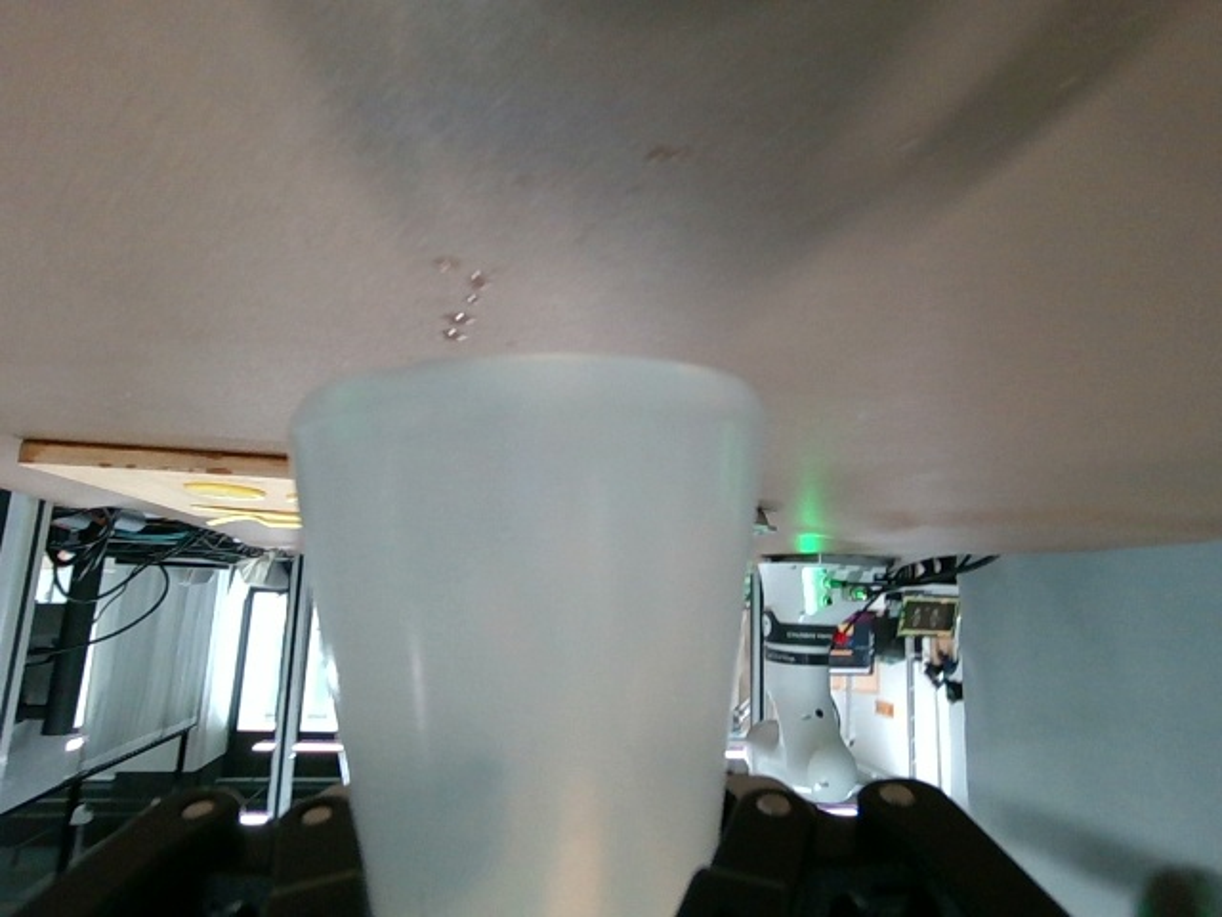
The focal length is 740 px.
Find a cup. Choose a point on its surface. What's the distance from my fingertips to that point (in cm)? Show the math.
Where the fingertips would meet: pixel (566, 730), depth ≈ 16.4 cm
Cup: pixel (527, 524), depth ≈ 10.1 cm
Ahead = object depth − fingertip depth = 10.1 − 16.4 = -6.3 cm
Right of the fingertips ≈ -0.1 cm
Down from the fingertips ≈ -5.1 cm
Distance = √(ahead² + right² + down²) = √((-6.3)² + (-0.1)² + (-5.1)²) = 8.1 cm
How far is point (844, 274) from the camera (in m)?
0.209
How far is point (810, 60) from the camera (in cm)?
12.7
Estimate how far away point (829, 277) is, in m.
0.212
